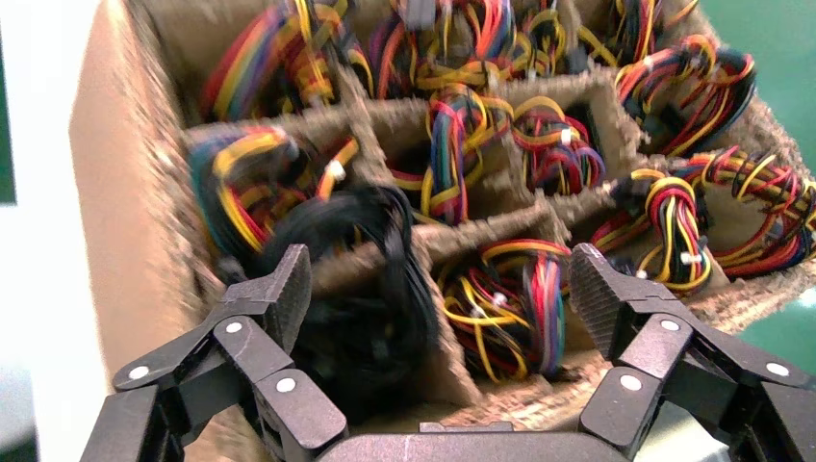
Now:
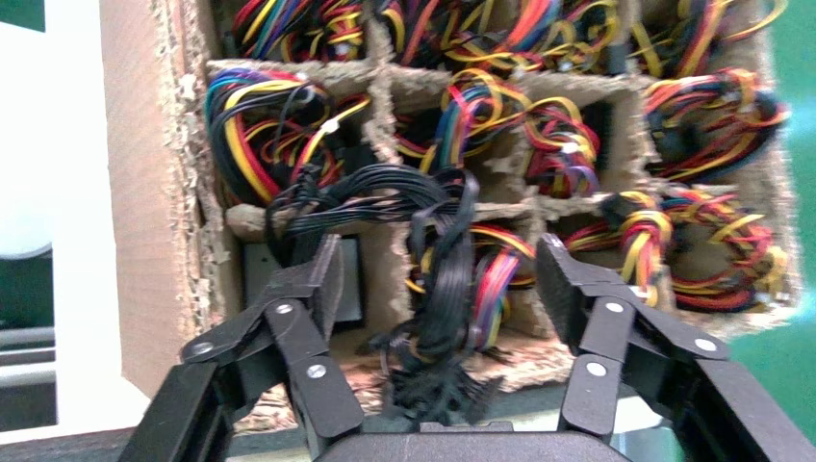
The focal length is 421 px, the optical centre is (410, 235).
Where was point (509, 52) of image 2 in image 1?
[479, 60]
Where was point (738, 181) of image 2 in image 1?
[732, 141]
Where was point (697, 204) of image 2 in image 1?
[708, 166]
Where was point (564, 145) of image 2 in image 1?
[561, 135]
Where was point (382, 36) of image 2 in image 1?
[350, 75]
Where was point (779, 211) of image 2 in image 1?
[787, 156]
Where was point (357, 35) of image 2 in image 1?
[326, 81]
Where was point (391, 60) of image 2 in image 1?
[365, 96]
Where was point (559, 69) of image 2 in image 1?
[527, 79]
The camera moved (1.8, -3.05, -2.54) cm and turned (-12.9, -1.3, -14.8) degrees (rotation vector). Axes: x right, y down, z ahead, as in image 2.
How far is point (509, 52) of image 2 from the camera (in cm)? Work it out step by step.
Match in image 1: (479, 60)
Lens distortion: small
Corrected for the turn = (479, 60) rotated by (12.9, 1.3, 14.8) degrees = (560, -36)
Disparity in y = -36 - 52 = -88 px
Pixels from centre = -36 - 235 = -271 px
Depth = (focal length * move down - pixels from centre * move ahead) / disparity = (421 * (-3.05) - (-271) * (-2.54)) / (-88) = (-1284.05 - 688.34) / (-88) = -1972.39 / (-88) = 22.4 cm
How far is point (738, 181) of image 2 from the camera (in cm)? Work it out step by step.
Match in image 1: (732, 141)
Lens distortion: small
Corrected for the turn = (732, 141) rotated by (12.9, 1.3, 14.8) degrees = (793, 130)
Disparity in x = 793 - 738 = 55 px
Pixels from centre = 793 - 410 = 383 px
Depth = (focal length * move right - pixels from centre * move ahead) / disparity = (421 * 1.8 - 383 * (-2.54)) / 55 = (757.8 - (-972.82)) / 55 = 1730.62 / 55 = 31.5 cm
